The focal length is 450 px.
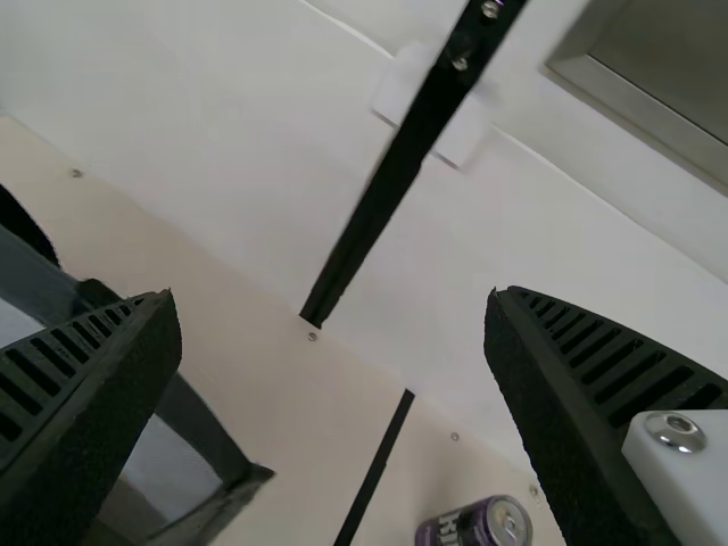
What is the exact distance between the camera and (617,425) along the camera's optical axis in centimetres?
7.1

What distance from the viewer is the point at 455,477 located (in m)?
0.620

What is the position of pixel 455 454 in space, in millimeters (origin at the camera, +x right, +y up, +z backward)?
(131, -262, -642)

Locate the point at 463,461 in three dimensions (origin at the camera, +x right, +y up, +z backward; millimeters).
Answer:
(142, -271, -639)

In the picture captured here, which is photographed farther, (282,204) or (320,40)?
(282,204)

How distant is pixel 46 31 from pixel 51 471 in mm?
670

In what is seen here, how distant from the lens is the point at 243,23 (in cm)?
42.5

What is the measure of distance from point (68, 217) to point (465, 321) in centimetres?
56.3

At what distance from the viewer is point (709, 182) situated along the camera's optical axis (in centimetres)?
47.8

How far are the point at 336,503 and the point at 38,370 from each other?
0.530m

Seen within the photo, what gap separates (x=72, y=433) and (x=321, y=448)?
54.0 cm

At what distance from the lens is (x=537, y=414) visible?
0.084 meters

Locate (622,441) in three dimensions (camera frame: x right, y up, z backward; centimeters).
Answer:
(3.8, -2.5, -6.5)

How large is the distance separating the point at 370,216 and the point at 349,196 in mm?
33

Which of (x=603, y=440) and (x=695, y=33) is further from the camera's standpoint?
(x=695, y=33)

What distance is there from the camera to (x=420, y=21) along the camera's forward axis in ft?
1.568

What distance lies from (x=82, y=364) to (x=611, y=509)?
0.293 ft

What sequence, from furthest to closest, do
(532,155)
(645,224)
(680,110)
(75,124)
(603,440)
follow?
(75,124) → (645,224) → (680,110) → (532,155) → (603,440)

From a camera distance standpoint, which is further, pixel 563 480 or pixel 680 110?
pixel 680 110

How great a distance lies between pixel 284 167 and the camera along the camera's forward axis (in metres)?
0.516

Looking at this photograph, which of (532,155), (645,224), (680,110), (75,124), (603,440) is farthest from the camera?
(75,124)

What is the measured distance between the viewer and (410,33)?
1.601 ft

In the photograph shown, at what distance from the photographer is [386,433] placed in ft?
2.031
